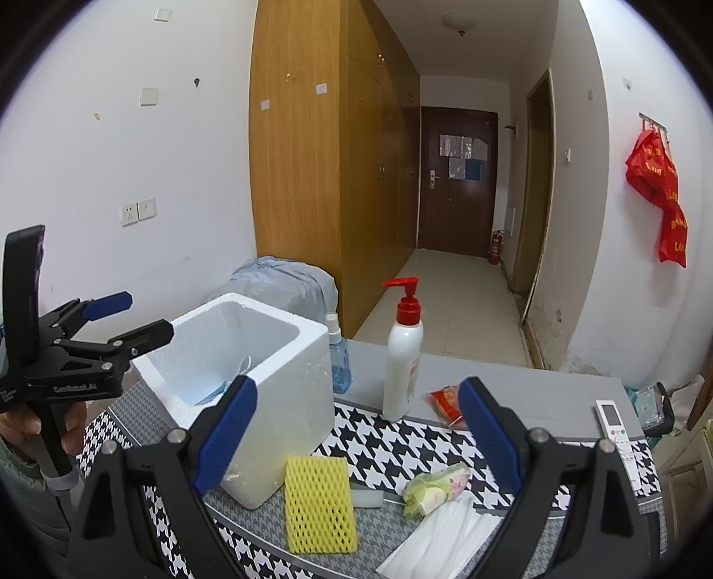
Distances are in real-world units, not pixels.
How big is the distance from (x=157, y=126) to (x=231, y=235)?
76.8cm

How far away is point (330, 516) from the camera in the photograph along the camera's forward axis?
0.699 ft

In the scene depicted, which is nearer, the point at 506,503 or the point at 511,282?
the point at 506,503

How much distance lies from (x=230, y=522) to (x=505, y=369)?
0.485 metres

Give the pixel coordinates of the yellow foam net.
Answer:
(318, 503)

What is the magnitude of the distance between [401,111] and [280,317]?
2.615m

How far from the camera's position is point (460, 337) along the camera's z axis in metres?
1.851

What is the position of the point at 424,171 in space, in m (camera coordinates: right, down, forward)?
(0.914, -1.774, 3.297)

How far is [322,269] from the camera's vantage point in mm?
1475

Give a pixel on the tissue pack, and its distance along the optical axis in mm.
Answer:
(435, 488), 223 mm

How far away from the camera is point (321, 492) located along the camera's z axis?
0.759 ft

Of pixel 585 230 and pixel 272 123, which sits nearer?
pixel 585 230

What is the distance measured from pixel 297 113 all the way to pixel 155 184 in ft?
2.600

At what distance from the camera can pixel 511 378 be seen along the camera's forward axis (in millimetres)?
412

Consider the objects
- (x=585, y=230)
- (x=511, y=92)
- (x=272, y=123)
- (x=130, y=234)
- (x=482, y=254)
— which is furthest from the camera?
(x=482, y=254)

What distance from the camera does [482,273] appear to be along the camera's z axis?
2.967 meters

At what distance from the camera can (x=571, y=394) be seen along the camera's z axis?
351 millimetres

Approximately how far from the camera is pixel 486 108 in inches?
101.55

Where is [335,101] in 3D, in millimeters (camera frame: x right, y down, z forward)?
(-104, -988, 1069)
